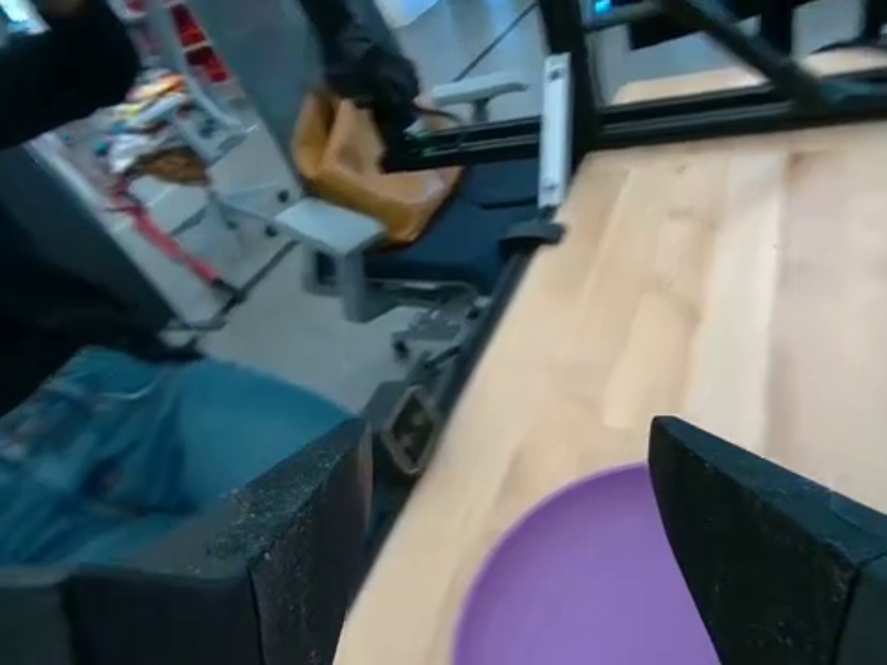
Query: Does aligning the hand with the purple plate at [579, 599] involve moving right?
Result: Yes
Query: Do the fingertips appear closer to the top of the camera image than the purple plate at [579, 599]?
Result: Yes
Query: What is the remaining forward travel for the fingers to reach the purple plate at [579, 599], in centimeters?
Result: 13.2
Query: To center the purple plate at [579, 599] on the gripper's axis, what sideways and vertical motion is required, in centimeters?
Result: right: 4.8, down: 16.6
